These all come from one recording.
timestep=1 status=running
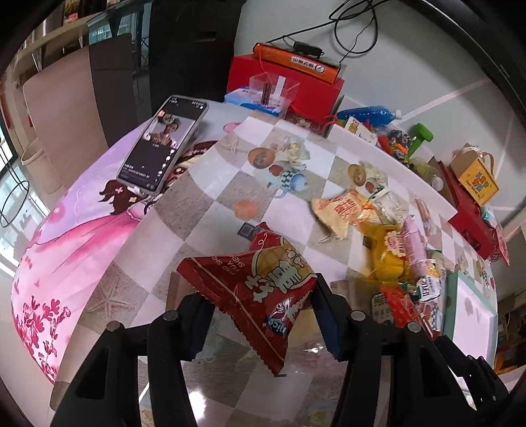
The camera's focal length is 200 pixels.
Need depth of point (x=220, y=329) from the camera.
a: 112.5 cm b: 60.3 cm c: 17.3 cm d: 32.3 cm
c
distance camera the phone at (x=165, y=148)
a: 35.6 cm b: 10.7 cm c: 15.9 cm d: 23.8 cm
d
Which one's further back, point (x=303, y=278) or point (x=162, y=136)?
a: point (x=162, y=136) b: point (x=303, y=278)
a
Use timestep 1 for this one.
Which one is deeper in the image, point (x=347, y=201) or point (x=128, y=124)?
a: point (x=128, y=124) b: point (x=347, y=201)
a
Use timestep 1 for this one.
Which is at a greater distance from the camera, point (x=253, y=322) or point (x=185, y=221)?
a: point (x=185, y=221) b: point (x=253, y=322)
a
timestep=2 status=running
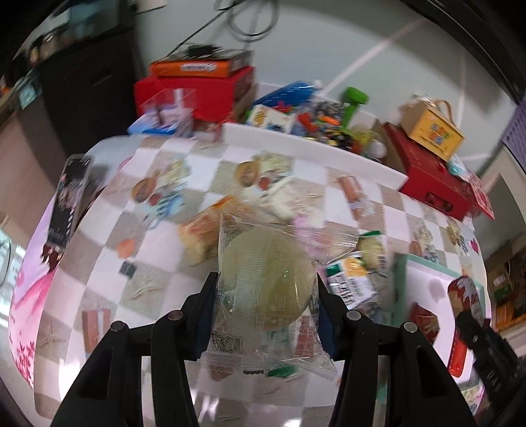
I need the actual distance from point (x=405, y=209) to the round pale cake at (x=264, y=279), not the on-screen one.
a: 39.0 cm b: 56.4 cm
a
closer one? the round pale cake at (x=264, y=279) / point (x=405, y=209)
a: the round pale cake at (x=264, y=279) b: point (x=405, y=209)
a
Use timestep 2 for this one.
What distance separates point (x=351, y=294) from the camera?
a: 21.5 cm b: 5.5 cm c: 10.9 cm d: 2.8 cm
a
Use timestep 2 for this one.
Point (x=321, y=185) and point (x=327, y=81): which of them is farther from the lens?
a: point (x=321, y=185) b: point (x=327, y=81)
b
